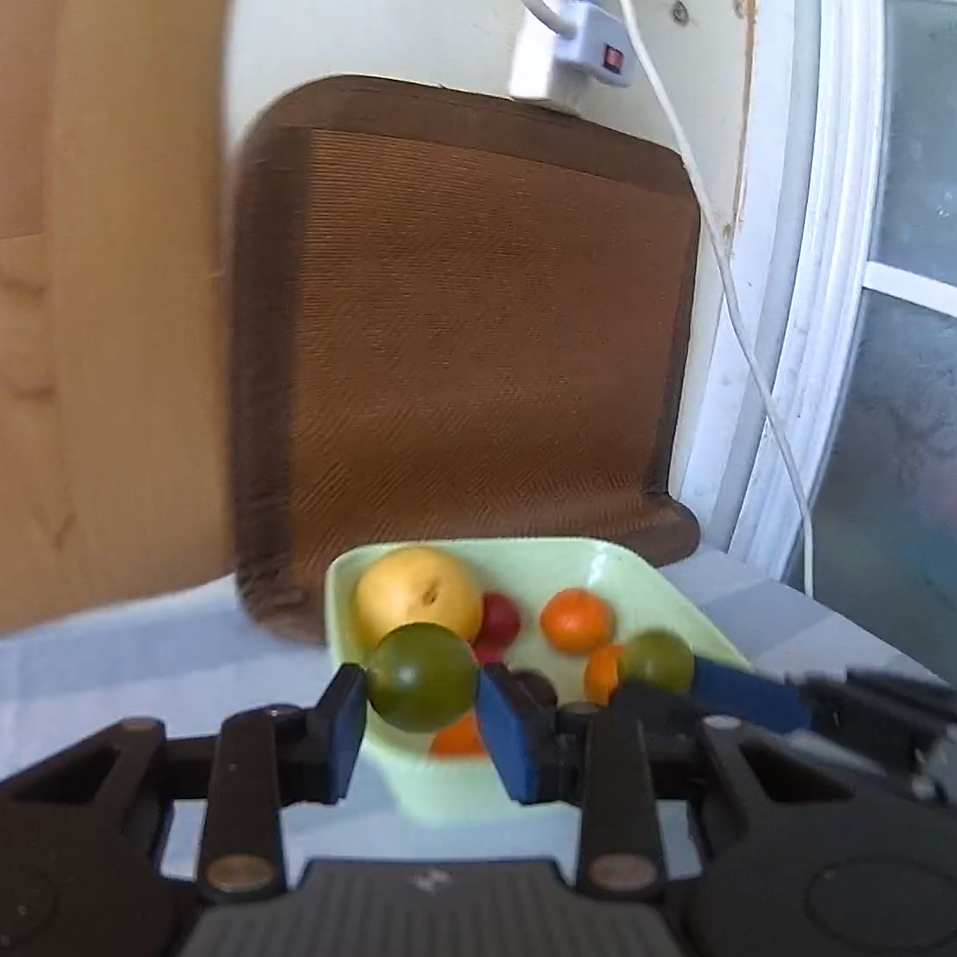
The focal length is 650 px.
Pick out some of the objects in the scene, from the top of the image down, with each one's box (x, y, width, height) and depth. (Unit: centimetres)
- light green bowl: [324, 538, 423, 286]; 21.8 cm
- yellow round fruit: [353, 546, 129, 100]; 30.3 cm
- orange fruit: [540, 588, 75, 67]; 33.4 cm
- dark red fruit: [477, 592, 44, 57]; 34.1 cm

